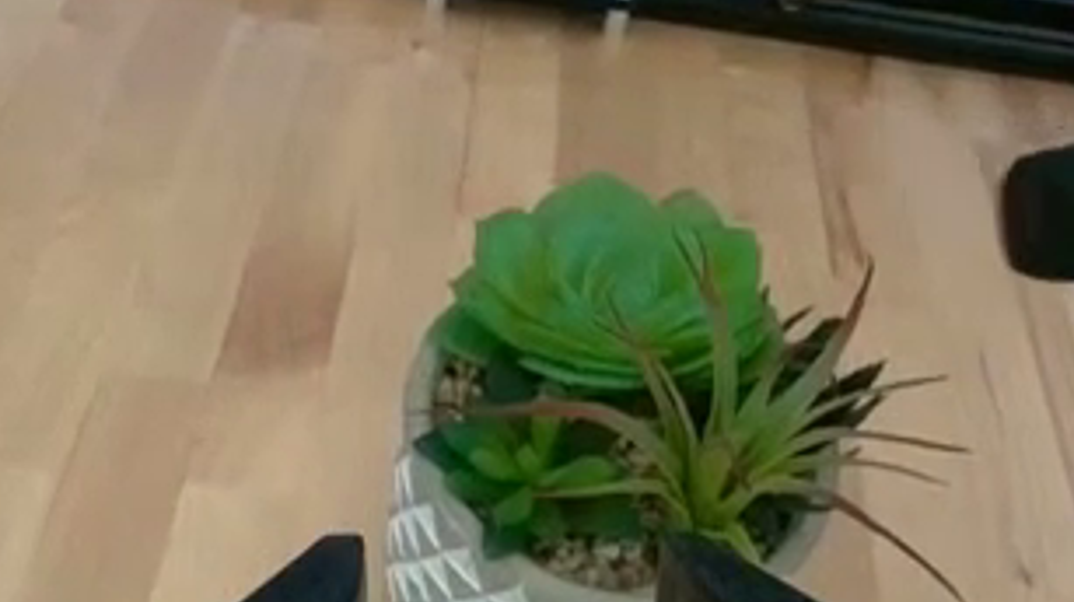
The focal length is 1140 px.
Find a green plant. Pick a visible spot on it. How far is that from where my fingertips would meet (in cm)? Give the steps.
Where the fingertips would meet: at (506, 576), depth ~ 11.0 cm
Green plant: at (575, 292), depth ~ 32.4 cm
Forward = object depth - fingertip depth = 32.4 - 11.0 = 21.4 cm
Right of the fingertips ~ 4.0 cm
Down from the fingertips ~ -4.4 cm
Total distance = sqrt(forward**2 + right**2 + down**2) = sqrt(21.4**2 + 4.0**2 + (-4.4)**2) = 22.2 cm
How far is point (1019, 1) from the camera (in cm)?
69.0
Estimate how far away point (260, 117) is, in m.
0.598
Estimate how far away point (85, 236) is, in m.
0.535
